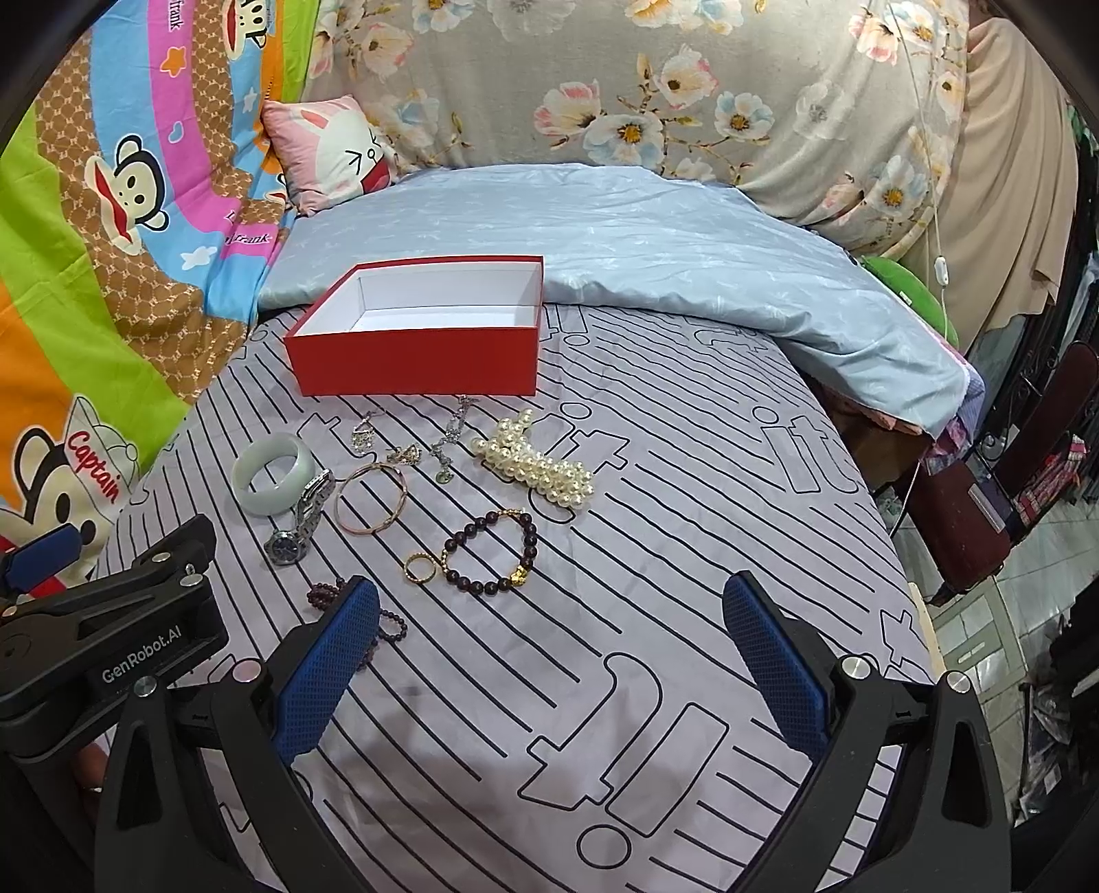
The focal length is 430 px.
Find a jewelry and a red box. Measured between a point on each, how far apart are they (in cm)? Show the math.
Jewelry: at (562, 481), depth ≈ 27.6 cm
Red box: at (455, 330), depth ≈ 31.2 cm
Offset in the image plane ≈ 14.0 cm
Depth offset = 31.2 − 27.6 = 3.6 cm
Straight-line distance = √(offset in the image plane² + depth offset²) = √(14.0² + 3.6²) = 14.5 cm
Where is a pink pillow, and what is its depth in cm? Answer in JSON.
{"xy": [330, 150], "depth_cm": 71.0}
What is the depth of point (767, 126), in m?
0.781
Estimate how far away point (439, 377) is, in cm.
34.6
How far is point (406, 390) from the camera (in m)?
0.356
